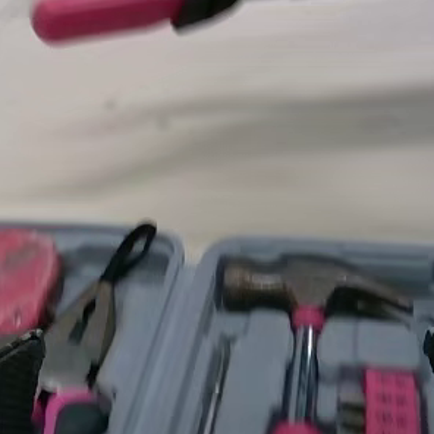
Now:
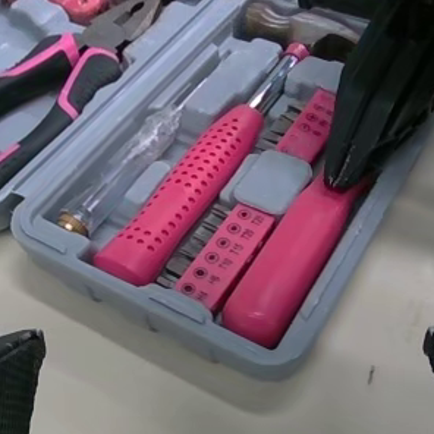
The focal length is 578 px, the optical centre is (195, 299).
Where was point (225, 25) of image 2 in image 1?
[208, 306]
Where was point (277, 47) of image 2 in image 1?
[284, 317]
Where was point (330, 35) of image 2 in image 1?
[340, 289]
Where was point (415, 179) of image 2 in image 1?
out of view
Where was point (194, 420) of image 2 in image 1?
out of view
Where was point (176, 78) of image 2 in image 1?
[183, 405]
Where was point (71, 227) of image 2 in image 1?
out of view
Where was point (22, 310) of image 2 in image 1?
out of view
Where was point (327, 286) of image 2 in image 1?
out of view
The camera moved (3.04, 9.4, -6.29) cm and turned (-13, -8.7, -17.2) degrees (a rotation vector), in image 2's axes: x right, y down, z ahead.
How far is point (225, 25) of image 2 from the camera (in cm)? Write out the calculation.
In image 1: (208, 306)
Lens distortion: small
Without the rotation = (208, 306) rotated by (13, 8.7, 17.2) degrees = (314, 191)
Disparity in y = 191 − 25 = 166 px
Pixels from centre = 191 − 299 = -108 px
Depth = (focal length × move down − pixels from centre × move ahead) / disparity = (578 × 9.4 − (-108) × (-6.29)) / 166 = (5433.2 − 679.32) / 166 = 4753.88 / 166 = 28.6 cm
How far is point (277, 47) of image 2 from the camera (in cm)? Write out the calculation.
In image 1: (284, 317)
Lens distortion: small
Without the rotation = (284, 317) rotated by (13, 8.7, 17.2) degrees = (388, 225)
Disparity in y = 225 − 47 = 178 px
Pixels from centre = 225 − 299 = -74 px
Depth = (focal length × move down − pixels from centre × move ahead) / disparity = (578 × 9.4 − (-74) × (-6.29)) / 178 = (5433.2 − 465.46) / 178 = 4967.74 / 178 = 27.9 cm
